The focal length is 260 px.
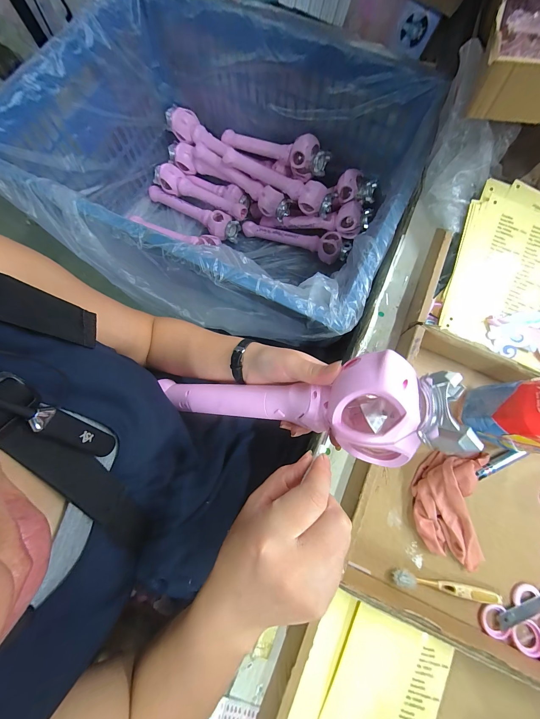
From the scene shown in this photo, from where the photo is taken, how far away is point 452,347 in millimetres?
379

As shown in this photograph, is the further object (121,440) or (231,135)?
(231,135)

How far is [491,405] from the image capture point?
0.337 meters

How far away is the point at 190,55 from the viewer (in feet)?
2.238

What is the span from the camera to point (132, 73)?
0.677m

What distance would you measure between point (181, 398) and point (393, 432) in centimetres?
24.7

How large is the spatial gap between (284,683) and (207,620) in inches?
7.81

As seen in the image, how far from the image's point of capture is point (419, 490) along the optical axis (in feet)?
1.155

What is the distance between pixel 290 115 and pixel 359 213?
12.34 inches

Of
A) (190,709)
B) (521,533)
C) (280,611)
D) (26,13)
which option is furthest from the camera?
(26,13)

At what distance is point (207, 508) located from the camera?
1.313ft

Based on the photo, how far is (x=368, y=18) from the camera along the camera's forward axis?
0.544 m

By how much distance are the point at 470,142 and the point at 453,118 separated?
0.047m

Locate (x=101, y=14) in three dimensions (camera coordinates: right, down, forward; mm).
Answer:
(-366, -754, 563)

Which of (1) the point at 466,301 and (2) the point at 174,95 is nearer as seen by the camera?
(1) the point at 466,301

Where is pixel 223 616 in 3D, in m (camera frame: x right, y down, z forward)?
(-0.032, 0.178, 0.178)

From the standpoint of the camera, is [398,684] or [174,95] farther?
[174,95]

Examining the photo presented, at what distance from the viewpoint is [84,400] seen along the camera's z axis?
206 millimetres

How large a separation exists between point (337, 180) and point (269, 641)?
1.043m

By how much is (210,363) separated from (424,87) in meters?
0.733

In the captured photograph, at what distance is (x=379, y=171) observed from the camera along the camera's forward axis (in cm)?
73.3

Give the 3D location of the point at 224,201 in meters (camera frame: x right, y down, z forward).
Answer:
(-0.146, -0.512, 0.835)

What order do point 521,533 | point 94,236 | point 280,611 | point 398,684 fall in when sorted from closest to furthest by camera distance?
1. point 280,611
2. point 398,684
3. point 521,533
4. point 94,236
